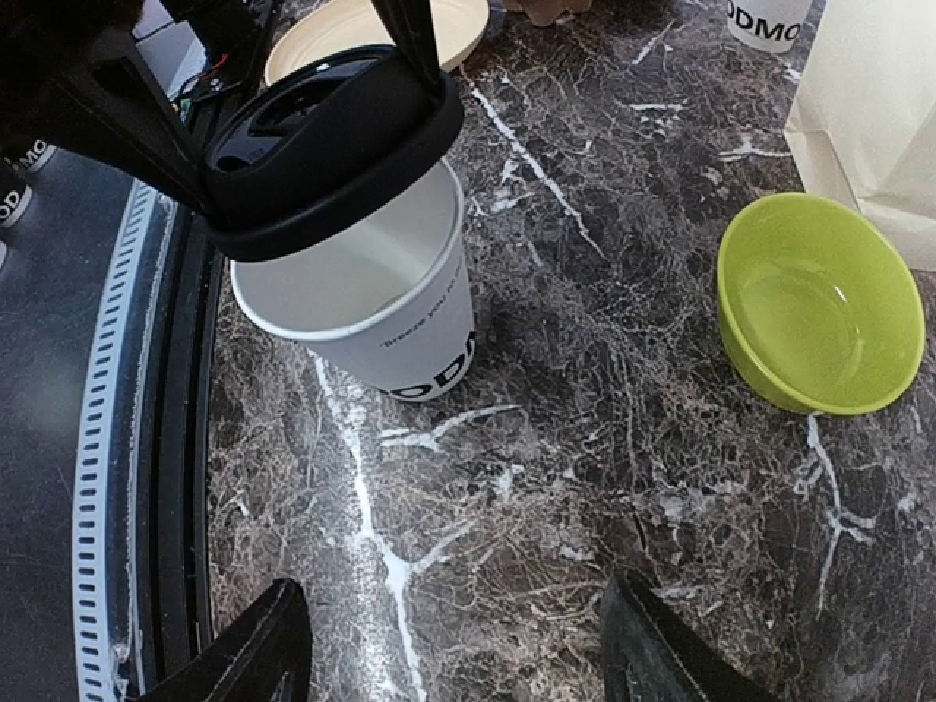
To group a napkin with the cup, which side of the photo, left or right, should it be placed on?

right

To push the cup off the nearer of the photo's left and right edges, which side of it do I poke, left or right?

left

